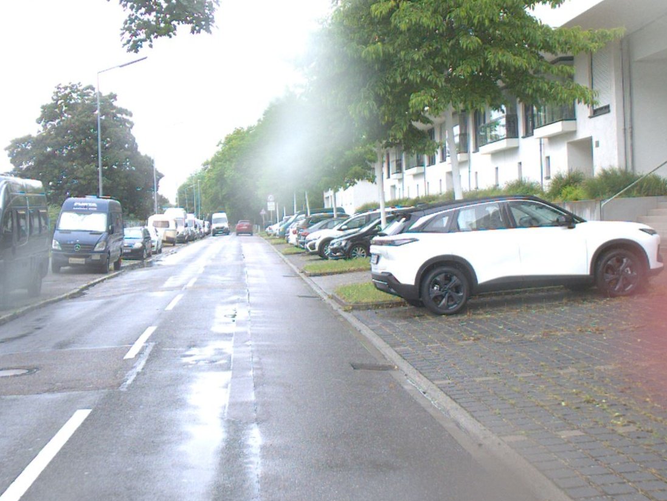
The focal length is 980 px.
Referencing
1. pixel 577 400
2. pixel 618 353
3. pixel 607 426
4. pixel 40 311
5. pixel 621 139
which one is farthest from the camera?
pixel 621 139

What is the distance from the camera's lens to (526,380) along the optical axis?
9.15 metres

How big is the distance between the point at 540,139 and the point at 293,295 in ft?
76.0

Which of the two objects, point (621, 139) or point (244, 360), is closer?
point (244, 360)

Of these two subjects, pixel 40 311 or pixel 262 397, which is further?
pixel 40 311

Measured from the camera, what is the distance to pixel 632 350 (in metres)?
10.3

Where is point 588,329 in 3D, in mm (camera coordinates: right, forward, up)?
(3062, 12078, -903)

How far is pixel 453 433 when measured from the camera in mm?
7265

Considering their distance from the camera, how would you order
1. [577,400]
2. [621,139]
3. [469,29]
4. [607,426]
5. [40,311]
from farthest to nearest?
[621,139]
[40,311]
[469,29]
[577,400]
[607,426]

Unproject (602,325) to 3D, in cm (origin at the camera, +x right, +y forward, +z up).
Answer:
(327, 1222, -87)

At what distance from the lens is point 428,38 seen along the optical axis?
17414mm

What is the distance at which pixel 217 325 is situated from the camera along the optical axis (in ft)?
46.5

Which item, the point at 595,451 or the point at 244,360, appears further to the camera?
the point at 244,360

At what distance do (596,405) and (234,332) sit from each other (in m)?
6.53

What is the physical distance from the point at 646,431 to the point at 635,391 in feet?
4.73

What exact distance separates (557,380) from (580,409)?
4.41 feet

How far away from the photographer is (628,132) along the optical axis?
33.1 m

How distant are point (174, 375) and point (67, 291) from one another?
16.3 metres

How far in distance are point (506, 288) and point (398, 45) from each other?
15.4 feet

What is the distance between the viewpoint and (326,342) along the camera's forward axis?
12.4 meters

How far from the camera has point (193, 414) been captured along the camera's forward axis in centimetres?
784

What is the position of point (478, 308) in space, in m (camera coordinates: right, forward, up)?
(2.24, 15.38, -0.86)

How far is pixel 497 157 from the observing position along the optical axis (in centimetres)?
4845
